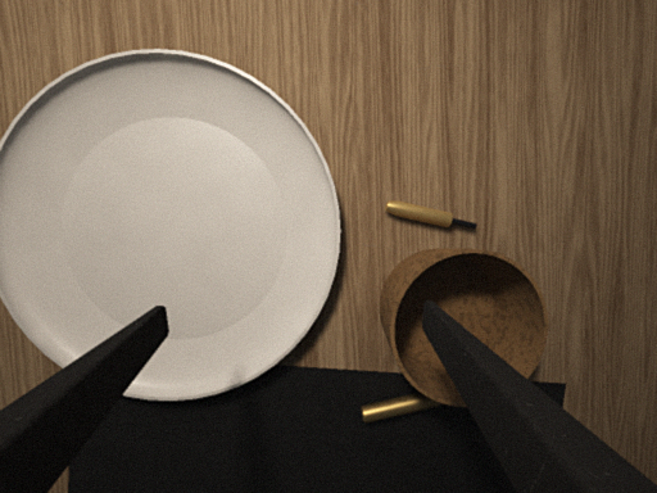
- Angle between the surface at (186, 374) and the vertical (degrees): 69
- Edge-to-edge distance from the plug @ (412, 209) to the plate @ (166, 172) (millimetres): 32
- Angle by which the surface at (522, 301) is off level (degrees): 86
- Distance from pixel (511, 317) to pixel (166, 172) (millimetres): 228
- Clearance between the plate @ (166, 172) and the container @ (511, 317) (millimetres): 33
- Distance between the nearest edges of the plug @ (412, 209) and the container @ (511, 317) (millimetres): 14
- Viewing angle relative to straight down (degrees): 5
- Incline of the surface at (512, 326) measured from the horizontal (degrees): 86
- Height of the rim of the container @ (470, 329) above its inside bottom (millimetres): 43
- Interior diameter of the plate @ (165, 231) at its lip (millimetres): 199
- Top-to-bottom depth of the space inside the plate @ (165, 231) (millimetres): 14
